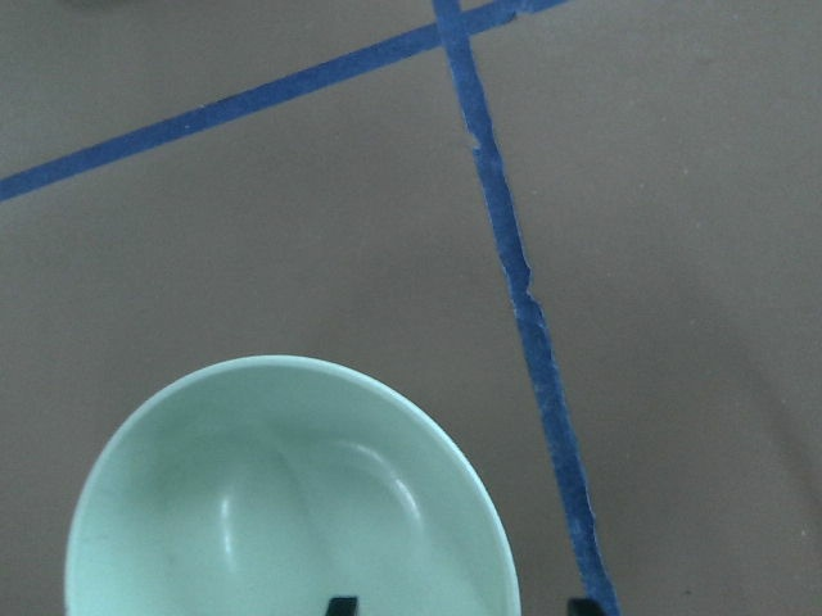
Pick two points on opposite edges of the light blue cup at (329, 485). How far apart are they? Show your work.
Real size ≈ 12.1 cm
Endpoints: (85, 485), (482, 485)
Size in pixels = 482 - 85 = 397 px
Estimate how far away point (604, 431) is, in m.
0.203
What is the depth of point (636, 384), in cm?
20.1
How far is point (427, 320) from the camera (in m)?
0.218
